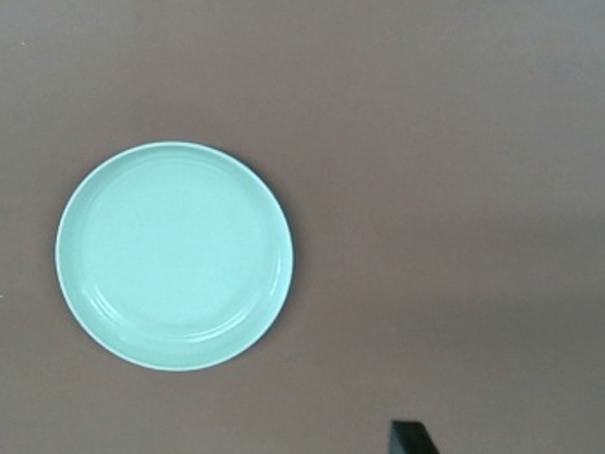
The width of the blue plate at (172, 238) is 20.0 cm.
